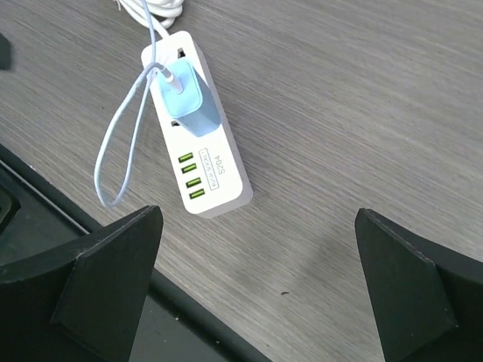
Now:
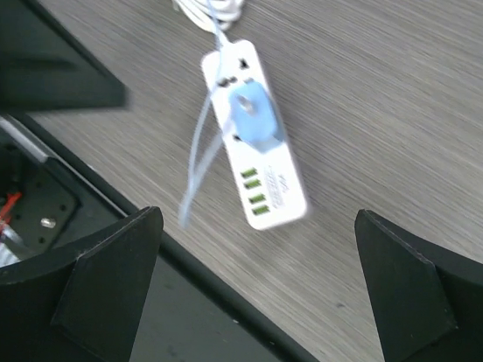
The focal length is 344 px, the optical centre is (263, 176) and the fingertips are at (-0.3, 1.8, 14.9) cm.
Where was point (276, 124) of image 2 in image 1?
[205, 100]
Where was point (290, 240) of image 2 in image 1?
[231, 228]
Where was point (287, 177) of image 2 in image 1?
[223, 158]
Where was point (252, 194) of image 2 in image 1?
[188, 178]
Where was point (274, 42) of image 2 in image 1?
[214, 36]
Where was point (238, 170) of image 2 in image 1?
[175, 155]
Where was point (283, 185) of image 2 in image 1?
[220, 167]
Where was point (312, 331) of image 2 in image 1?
[257, 323]
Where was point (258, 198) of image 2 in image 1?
[194, 182]
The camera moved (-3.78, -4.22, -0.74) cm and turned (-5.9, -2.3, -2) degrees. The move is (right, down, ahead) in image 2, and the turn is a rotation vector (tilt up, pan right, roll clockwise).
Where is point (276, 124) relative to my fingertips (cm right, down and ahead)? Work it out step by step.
In image 1: (205, 100)
Lens distortion: small
Without the rotation = (205, 100) rotated by (5.9, 2.3, 2) degrees = (221, 61)
Disparity in y = 61 - 124 = -63 px
Pixels from centre = 61 - 176 = -115 px
Depth = (focal length × move down - pixels from centre × move ahead) / disparity = (344 × (-4.22) - (-115) × (-0.74)) / (-63) = (-1451.68 - 85.1) / (-63) = -1536.78 / (-63) = 24.4 cm
Right of the camera = (x - centre x) × depth / focal length = (276 - 263) × 24.4 / 344 = 0.9 cm
Down from the camera = (y - centre y) × depth / focal length = (124 - 176) × 24.4 / 344 = -3.7 cm
From the fingertips = (right, down, depth) - fingertips = (0.9, -3.7, 24.4) - (-0.3, 1.8, 14.9) = (1.2, -5.5, 9.5) cm
Is that point where the fingertips would close? no
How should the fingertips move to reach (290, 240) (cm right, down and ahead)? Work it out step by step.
In image 1: (231, 228)
Lens distortion: small
Without the rotation = (231, 228) rotated by (5.9, 2.3, 2) degrees = (244, 191)
Disparity in y = 191 - 240 = -49 px
Pixels from centre = 191 - 176 = 15 px
Depth = (focal length × move down - pixels from centre × move ahead) / disparity = (344 × (-4.22) - 15 × (-0.74)) / (-49) = (-1451.68 - (-11.1)) / (-49) = -1440.58 / (-49) = 29.4 cm
Right of the camera = (x - centre x) × depth / focal length = (290 - 263) × 29.4 / 344 = 2.3 cm
Down from the camera = (y - centre y) × depth / focal length = (240 - 176) × 29.4 / 344 = 5.5 cm
From the fingertips = (right, down, depth) - fingertips = (2.3, 5.5, 29.4) - (-0.3, 1.8, 14.9) = (2.6, 3.7, 14.5) cm
Is that point where the fingertips would close? no
